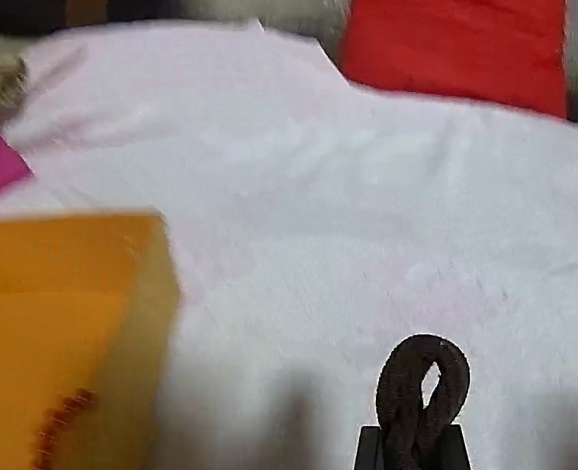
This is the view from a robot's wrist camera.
Range to the point at column 444, row 215?
Answer: about 35.2 centimetres
Distance between the point at column 533, row 407 and the point at column 444, row 215 please
Answer: about 17.9 centimetres
I'd like the distance from the camera to the point at column 483, row 53.
Answer: about 69.0 centimetres
